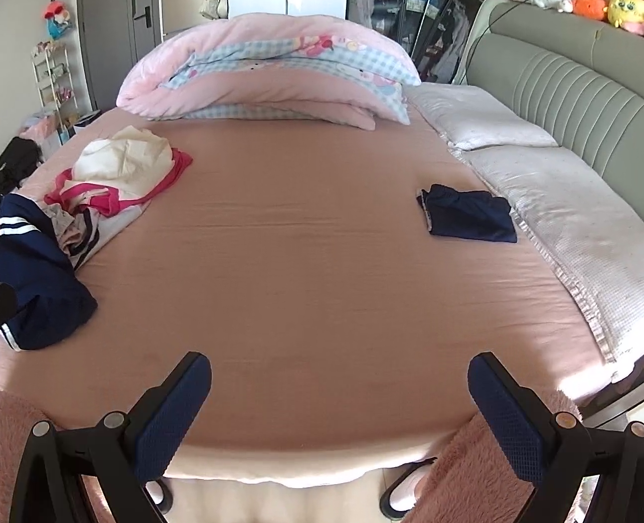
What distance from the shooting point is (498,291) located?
0.41 m

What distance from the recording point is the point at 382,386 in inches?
12.57

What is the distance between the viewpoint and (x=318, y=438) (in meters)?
0.28

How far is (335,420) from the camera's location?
292 millimetres

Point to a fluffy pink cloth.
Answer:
(467,491)

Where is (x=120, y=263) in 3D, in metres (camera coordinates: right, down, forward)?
(-0.345, 0.004, 0.445)

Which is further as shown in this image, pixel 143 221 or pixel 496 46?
pixel 496 46

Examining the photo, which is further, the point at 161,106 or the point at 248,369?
the point at 161,106

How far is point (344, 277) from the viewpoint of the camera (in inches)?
17.13

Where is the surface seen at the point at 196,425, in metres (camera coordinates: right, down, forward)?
(-0.139, 0.177, 0.280)

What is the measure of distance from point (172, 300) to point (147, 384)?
0.425 ft

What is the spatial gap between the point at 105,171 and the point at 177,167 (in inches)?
6.95

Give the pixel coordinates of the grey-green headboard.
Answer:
[617, 117]

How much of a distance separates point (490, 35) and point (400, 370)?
5.138 ft

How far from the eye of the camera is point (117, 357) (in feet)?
1.08

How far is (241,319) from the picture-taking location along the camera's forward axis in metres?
0.38

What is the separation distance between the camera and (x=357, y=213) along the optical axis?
0.54m

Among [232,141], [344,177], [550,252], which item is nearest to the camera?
[550,252]

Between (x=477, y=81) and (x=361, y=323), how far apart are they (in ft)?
4.52

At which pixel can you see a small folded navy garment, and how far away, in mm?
[470, 215], 529 mm
